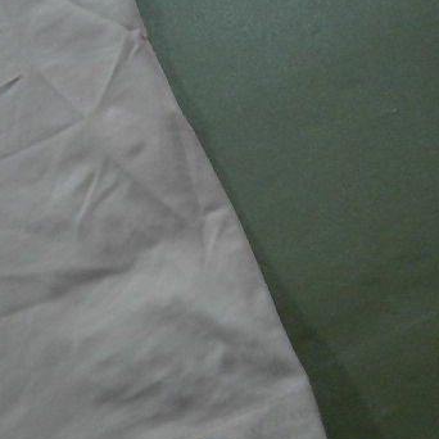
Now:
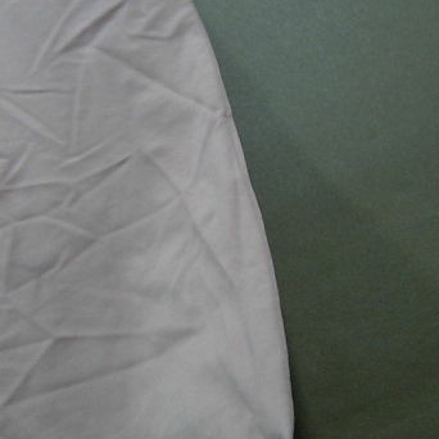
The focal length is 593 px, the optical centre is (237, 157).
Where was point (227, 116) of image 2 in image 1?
[138, 23]
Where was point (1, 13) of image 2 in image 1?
out of view
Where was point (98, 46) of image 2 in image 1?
out of view
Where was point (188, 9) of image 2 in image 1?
out of view
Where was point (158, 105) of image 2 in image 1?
[59, 16]
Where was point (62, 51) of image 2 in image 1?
out of view
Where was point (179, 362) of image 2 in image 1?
[83, 302]
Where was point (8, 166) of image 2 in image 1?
out of view
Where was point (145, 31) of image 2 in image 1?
out of view
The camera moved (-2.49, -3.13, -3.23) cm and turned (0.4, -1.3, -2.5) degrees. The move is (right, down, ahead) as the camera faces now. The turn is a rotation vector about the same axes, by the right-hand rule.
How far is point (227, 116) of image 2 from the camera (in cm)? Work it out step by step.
Same point in image 1: (138, 23)
Lens distortion: small
Without the rotation = (138, 23) rotated by (-0.4, 1.3, 2.5) degrees = (158, 24)
Parallax in y = 24 − 116 = -92 px
Pixels from centre = 24 − 157 = -133 px
Depth = (focal length × move down − pixels from centre × move ahead) / parallax = (593 × (-3.13) − (-133) × (-3.23)) / (-92) = (-1856.09 − 429.59) / (-92) = -2285.68 / (-92) = 24.8 cm
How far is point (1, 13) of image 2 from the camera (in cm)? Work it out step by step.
Same point in image 1: out of view, so can't triangulate
Estimated depth ≈ 27.9 cm
